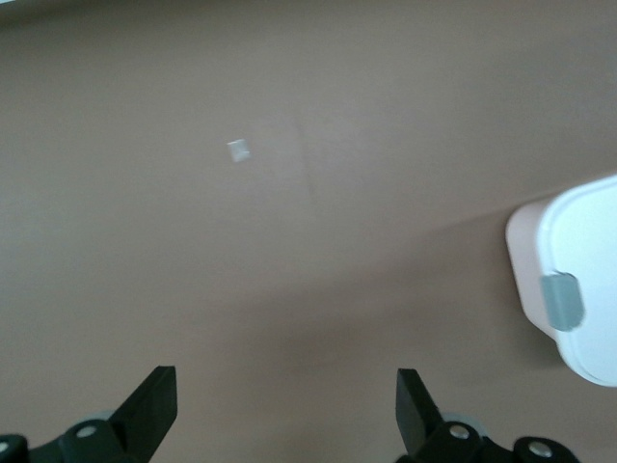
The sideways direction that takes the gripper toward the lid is right.
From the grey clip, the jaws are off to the left as seen in the photo.
